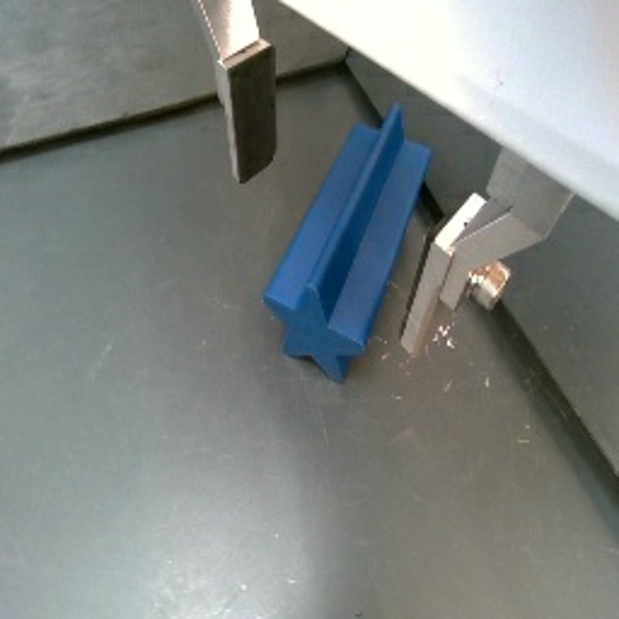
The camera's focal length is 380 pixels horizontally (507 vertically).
range offset pixel column 66, row 598 behind pixel column 429, row 32: 0.05 m.
pixel column 325, row 158 compared to pixel column 66, row 579, nearer: Pixel column 66, row 579.
pixel column 25, row 557 z-depth: 0.13 m.
depth of pixel column 576, row 330: 0.15 m.
estimated 3D distance, pixel column 66, row 598 to pixel column 429, row 32: 0.16 m.
pixel column 477, row 42–pixel column 66, row 579 distance: 0.17 m.
dist pixel column 325, row 158 to pixel column 25, row 557: 0.20 m.
